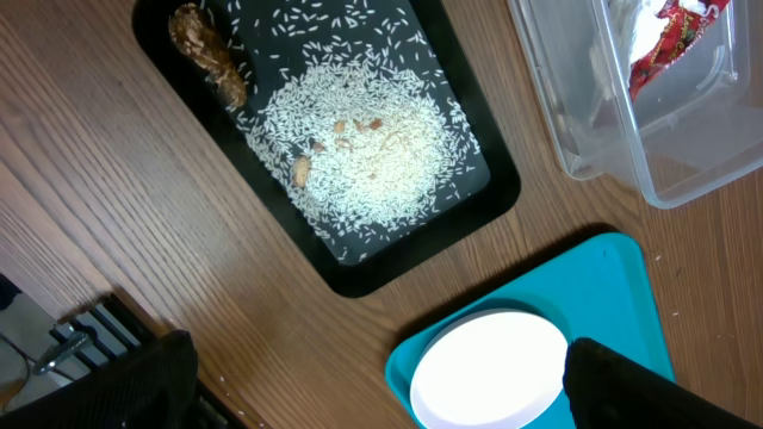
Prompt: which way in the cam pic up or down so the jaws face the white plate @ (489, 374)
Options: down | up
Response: down

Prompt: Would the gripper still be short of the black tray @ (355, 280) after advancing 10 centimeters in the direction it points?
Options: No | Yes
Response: Yes

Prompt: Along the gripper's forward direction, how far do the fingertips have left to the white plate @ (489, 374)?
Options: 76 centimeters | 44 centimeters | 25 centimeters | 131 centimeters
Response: 25 centimeters

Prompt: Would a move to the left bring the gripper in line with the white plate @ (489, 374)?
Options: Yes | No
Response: No

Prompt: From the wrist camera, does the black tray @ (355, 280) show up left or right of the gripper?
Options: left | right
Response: left

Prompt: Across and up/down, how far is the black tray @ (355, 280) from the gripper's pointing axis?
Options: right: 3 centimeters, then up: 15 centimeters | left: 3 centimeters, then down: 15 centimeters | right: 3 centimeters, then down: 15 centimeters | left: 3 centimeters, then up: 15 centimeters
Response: left: 3 centimeters, then down: 15 centimeters

